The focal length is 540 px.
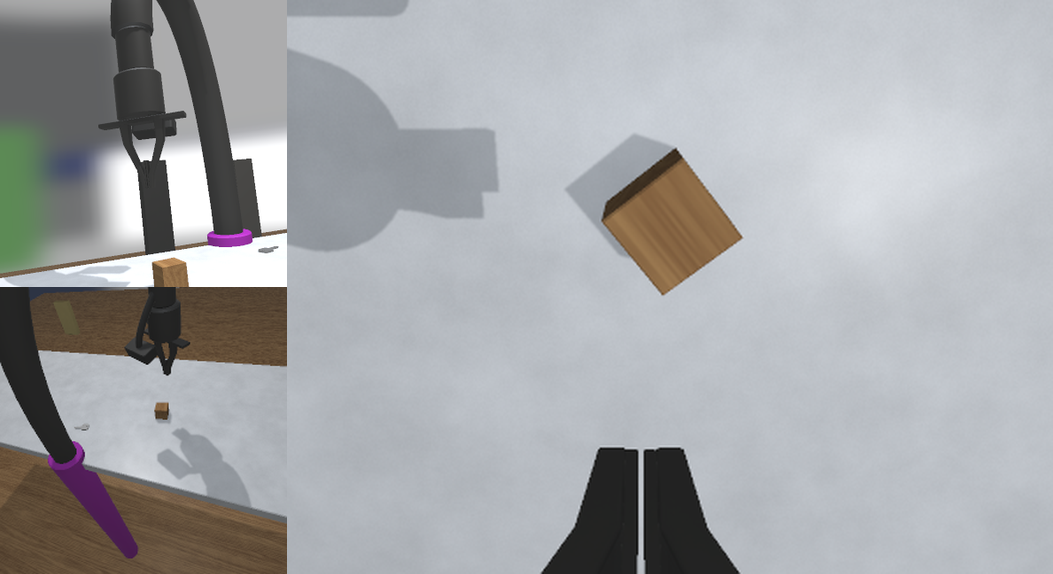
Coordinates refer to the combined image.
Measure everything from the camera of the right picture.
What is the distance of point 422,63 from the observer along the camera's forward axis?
188 millimetres

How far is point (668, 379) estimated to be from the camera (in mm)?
242

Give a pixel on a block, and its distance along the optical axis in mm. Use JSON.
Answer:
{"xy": [668, 222], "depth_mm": 181}

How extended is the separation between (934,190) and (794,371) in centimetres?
9.4

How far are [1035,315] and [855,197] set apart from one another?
0.097 meters

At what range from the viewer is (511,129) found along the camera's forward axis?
19.9cm

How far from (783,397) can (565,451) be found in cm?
10.3

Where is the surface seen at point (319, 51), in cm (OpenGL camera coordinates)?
(-13.1, 8.7, -18.4)

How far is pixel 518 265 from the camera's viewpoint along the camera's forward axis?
21.8cm

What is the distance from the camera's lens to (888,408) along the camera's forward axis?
0.832ft

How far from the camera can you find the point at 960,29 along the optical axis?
0.198 meters

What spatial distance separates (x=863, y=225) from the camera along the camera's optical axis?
22.2 centimetres

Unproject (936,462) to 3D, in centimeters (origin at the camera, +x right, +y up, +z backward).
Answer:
(12.2, -8.1, -26.5)

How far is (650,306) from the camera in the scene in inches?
9.00
